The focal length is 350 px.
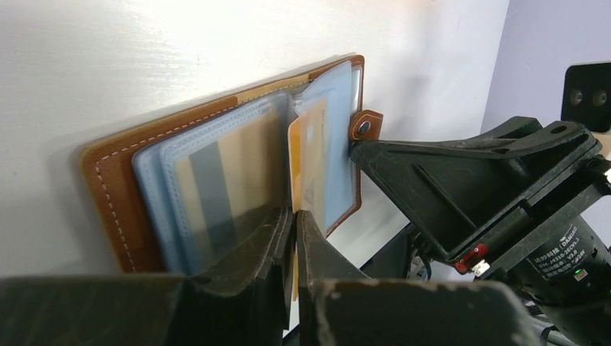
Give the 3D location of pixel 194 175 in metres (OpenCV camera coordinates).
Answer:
(-0.037, 0.001, 0.114)

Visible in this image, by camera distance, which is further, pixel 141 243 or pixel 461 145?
pixel 461 145

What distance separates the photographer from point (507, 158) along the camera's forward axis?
0.19 metres

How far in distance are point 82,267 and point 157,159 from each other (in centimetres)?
3.9

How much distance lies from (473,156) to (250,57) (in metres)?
0.13

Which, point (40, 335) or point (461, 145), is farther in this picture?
point (461, 145)

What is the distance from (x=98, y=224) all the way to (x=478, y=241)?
18.4cm

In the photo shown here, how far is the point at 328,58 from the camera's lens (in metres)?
0.18

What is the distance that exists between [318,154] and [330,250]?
0.08 metres

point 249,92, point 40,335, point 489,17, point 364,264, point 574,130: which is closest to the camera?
point 40,335

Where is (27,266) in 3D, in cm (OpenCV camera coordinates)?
(-7.2, 2.4, 8.8)

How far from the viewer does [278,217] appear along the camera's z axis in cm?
12.5

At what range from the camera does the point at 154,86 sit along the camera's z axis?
106 millimetres

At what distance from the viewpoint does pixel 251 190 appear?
5.59 inches

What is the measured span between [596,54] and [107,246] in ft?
2.39

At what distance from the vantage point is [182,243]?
0.12m

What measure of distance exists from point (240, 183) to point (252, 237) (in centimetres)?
3.6

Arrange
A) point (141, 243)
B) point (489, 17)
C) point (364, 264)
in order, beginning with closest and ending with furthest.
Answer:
1. point (141, 243)
2. point (364, 264)
3. point (489, 17)

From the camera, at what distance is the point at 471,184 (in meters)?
0.20

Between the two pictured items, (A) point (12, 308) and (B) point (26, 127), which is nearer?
(A) point (12, 308)

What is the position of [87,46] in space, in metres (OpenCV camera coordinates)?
(-0.056, -0.032, 0.088)

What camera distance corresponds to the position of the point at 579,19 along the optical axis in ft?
1.82

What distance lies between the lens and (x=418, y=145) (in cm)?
19.9
